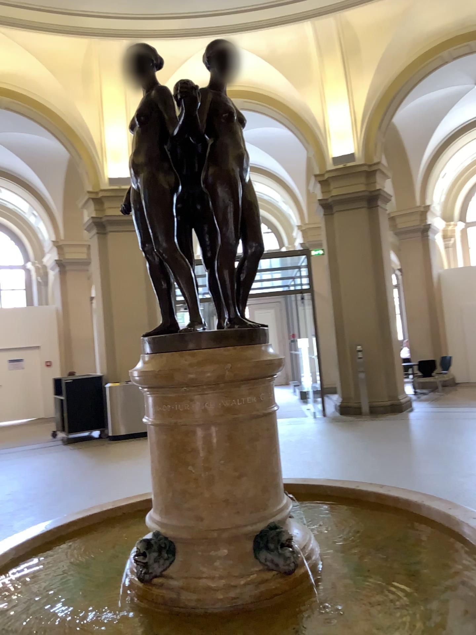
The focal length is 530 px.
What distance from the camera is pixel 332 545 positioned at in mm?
2020

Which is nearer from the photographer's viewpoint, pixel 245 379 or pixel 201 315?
pixel 245 379

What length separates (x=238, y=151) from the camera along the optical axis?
1.75m

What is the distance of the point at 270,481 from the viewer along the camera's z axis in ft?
5.51

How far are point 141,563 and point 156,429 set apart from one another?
40 cm

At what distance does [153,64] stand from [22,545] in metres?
1.88

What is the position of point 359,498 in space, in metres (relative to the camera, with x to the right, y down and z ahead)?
(0.55, 0.83, 2.39)

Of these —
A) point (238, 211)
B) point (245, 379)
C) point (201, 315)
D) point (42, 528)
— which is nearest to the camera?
point (245, 379)

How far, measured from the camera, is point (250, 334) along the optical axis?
1677 millimetres

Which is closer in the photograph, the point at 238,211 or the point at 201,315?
the point at 238,211

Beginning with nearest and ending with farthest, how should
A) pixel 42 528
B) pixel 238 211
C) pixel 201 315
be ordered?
pixel 238 211 → pixel 201 315 → pixel 42 528

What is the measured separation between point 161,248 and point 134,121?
435 millimetres

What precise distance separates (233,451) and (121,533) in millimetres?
1065

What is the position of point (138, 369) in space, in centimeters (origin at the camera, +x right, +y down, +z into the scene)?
(-32, 17, 168)

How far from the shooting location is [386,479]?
245cm

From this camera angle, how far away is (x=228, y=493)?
1602 millimetres

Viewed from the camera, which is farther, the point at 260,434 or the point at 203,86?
the point at 203,86

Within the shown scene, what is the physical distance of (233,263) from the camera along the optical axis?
1749 millimetres

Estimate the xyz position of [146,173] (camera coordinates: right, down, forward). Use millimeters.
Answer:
(-300, -460, 1709)

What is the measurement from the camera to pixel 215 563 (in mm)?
1545

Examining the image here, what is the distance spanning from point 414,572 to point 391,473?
0.83 metres

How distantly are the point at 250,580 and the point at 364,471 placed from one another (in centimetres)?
130

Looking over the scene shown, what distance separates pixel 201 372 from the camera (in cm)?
159
